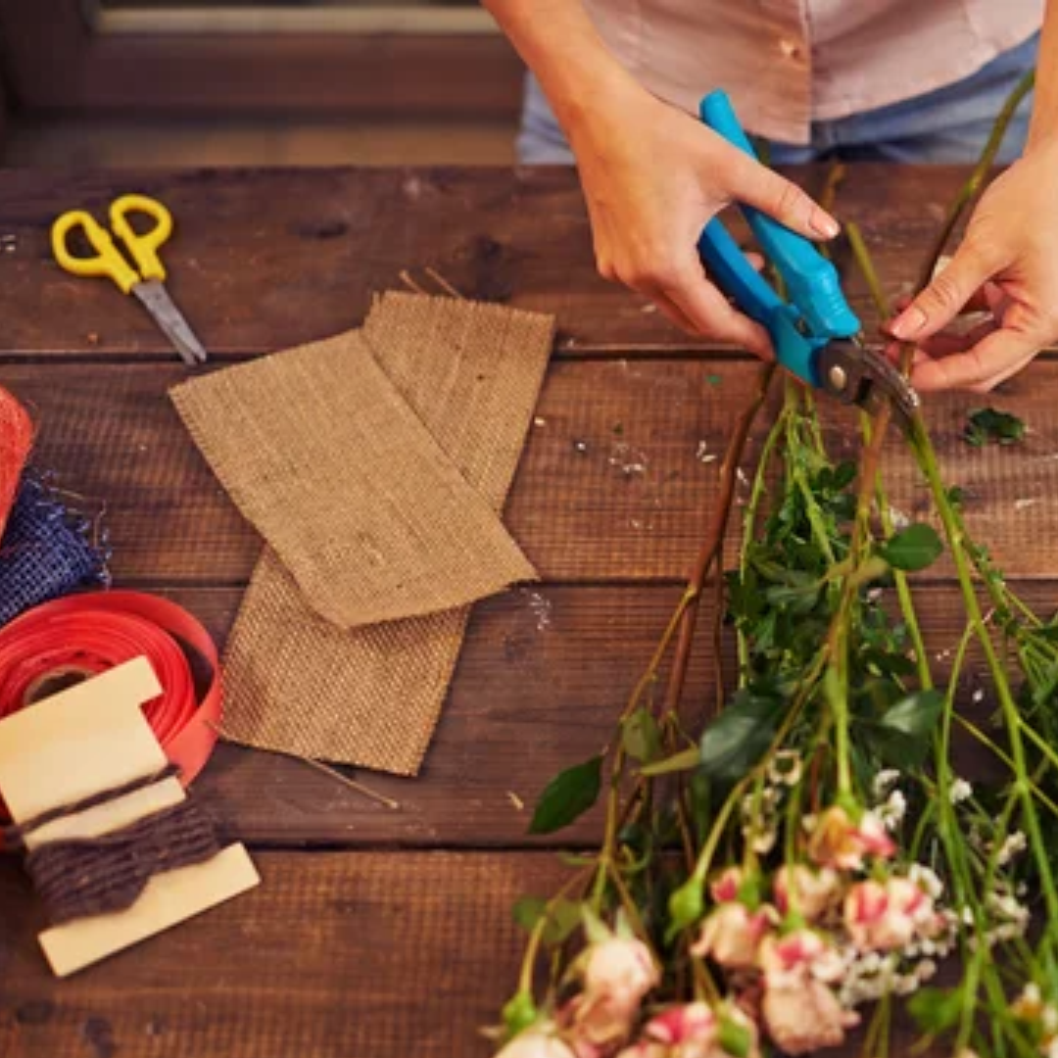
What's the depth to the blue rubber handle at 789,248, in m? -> around 1.309 metres
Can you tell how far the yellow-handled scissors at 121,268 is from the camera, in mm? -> around 1473 millimetres
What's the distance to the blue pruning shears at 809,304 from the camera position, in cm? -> around 129.0 centimetres
